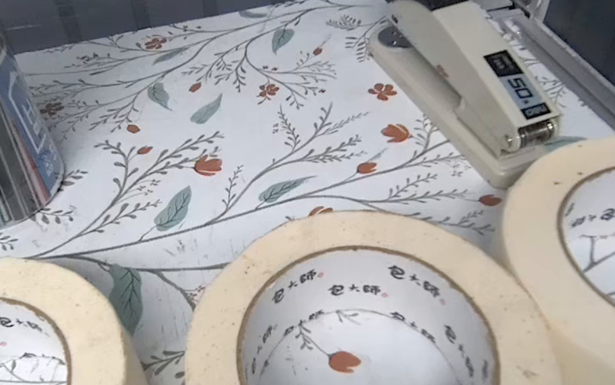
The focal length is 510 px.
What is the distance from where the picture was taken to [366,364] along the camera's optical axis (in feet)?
0.649

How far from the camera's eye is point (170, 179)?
0.931 ft

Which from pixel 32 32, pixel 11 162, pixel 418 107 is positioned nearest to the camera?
pixel 11 162

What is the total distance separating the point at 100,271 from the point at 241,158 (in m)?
0.100

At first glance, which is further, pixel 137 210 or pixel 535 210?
pixel 137 210

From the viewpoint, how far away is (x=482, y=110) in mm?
276

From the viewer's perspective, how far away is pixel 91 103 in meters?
0.341

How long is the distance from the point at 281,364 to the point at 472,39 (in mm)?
192

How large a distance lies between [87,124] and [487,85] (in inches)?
9.27

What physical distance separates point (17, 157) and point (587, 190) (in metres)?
0.261

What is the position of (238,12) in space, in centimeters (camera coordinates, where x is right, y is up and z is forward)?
(-5.8, 13.3, 43.0)

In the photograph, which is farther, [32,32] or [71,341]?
[32,32]

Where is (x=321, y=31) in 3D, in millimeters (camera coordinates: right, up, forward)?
(7, 109, 401)

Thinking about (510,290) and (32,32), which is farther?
(32,32)

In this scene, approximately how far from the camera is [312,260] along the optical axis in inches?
7.57

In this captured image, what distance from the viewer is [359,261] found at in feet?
0.644

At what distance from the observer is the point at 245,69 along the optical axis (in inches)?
14.43

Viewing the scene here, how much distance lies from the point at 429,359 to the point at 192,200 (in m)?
0.142

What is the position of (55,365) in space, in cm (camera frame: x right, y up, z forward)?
(-10.6, -6.7, 19.9)

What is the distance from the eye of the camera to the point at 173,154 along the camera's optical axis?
0.300 metres

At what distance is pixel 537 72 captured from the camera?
1.145 ft

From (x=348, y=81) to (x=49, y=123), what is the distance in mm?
196

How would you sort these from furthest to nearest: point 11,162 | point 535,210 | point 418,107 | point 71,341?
point 418,107 → point 11,162 → point 535,210 → point 71,341
